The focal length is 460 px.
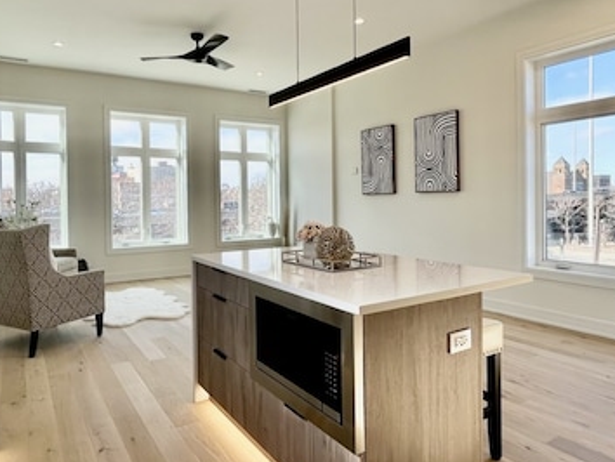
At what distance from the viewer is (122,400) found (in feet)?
9.35

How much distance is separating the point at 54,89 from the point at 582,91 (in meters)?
6.08

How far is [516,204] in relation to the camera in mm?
4589

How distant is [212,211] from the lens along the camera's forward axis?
7265 millimetres

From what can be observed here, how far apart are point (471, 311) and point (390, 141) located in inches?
169

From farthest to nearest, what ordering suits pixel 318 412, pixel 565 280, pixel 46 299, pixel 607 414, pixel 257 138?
pixel 257 138
pixel 565 280
pixel 46 299
pixel 607 414
pixel 318 412

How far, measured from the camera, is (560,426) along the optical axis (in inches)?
103

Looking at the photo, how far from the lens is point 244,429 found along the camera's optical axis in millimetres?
2338

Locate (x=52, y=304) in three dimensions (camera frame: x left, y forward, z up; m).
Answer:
(2.03, 3.59, -0.58)

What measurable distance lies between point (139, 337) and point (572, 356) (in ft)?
11.4

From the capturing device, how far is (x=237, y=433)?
2508 mm

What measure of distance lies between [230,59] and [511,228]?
3790mm

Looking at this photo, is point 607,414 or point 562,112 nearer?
point 607,414

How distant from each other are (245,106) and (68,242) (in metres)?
3.40

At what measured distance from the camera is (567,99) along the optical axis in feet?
14.2

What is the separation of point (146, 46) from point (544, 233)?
4.65 meters

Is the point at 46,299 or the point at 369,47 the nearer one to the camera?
the point at 46,299

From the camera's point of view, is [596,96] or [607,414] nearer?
[607,414]

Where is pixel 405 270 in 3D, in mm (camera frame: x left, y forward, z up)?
(-436, 2148, -169)

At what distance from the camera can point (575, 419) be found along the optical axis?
8.86 feet

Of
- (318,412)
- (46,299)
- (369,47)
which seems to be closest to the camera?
(318,412)

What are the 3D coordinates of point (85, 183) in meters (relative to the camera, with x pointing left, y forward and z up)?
(3.07, 6.17, 0.68)

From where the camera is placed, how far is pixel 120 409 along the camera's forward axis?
2748 millimetres
